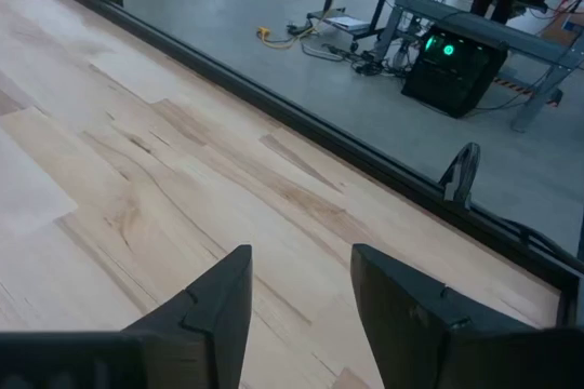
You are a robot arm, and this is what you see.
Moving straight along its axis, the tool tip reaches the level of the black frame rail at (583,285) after 0.137 meters.
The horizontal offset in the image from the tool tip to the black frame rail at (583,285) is 0.238 meters right.
